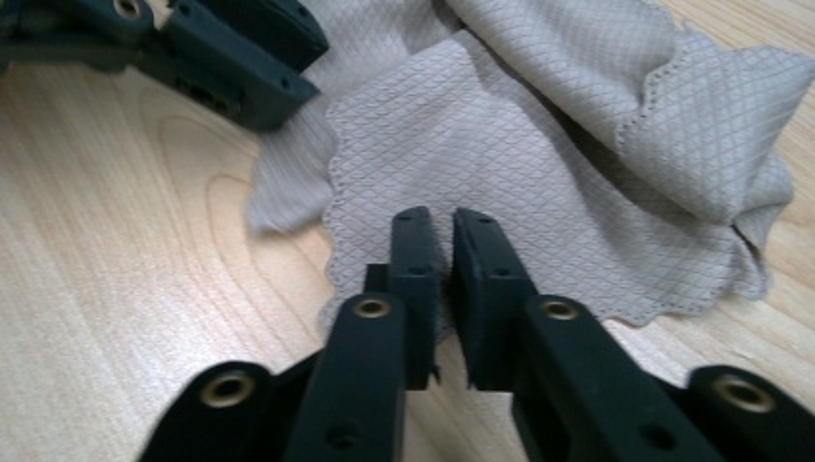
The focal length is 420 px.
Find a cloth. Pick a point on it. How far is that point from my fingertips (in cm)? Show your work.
Where the fingertips would meet: pixel (439, 255), depth: about 11.2 cm
Cloth: pixel (635, 195), depth: about 11.9 cm
Ahead = object depth - fingertip depth = 11.9 - 11.2 = 0.7 cm
Right of the fingertips: about 5.7 cm
Down from the fingertips: about -1.7 cm
Distance = sqrt(ahead^2 + right^2 + down^2) = sqrt(0.7^2 + 5.7^2 + (-1.7)^2) = 6.0 cm
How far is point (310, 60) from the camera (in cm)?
13.1
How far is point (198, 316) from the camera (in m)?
0.107
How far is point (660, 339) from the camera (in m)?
0.106
